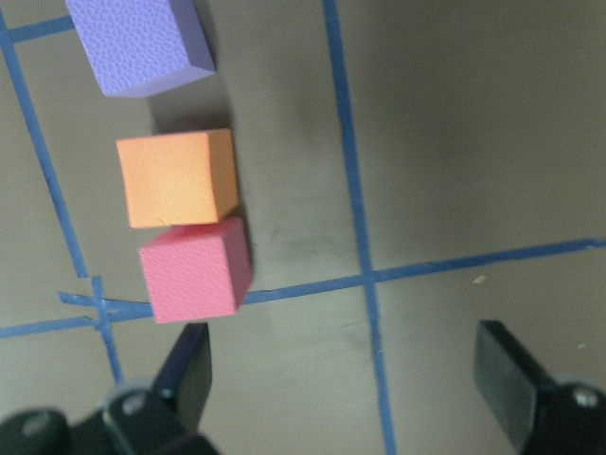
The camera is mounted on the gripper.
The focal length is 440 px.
Q: If a robot mixed up left and right and fetched what it thought was the right one of the blue tape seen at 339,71 and the orange block seen at 180,175 in this image, which would it bring, the orange block seen at 180,175 or the blue tape?
(A) the orange block (B) the blue tape
A: A
Q: Which edge should a side-to-side scan start from, right or left, if the blue tape is meant to come ahead of the orange block seen at 180,175?
(A) left (B) right
A: B
Q: With a gradient filter shading the upper part of the frame, which of the blue tape or the orange block seen at 180,175 receives heavier shading?
(A) the blue tape (B) the orange block
A: A
